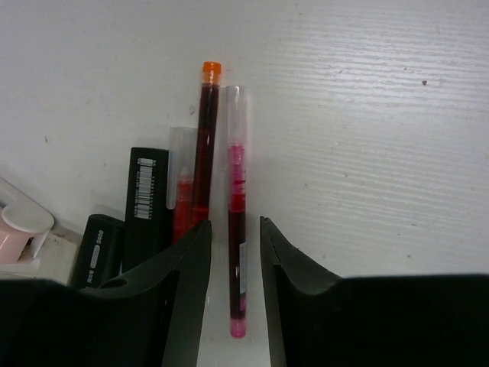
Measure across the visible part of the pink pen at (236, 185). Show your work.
True size ≈ 14.3 cm
Opposite edges: (235, 86), (239, 338)
Size in pixels = √((239 − 235)² + (338 − 86)²) = 252 px
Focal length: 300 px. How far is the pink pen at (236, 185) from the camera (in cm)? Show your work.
Distance from the camera = focal length × true size / size in pixels = 300 × 14.3 / 252 = 17.0 cm
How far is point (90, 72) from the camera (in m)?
0.166
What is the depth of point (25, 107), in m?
0.175
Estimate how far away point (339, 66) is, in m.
0.150
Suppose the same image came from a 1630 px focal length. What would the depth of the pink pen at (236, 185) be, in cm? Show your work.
Distance from the camera = focal length × true size / size in pixels = 1630 × 14.3 / 252 = 92.5 cm
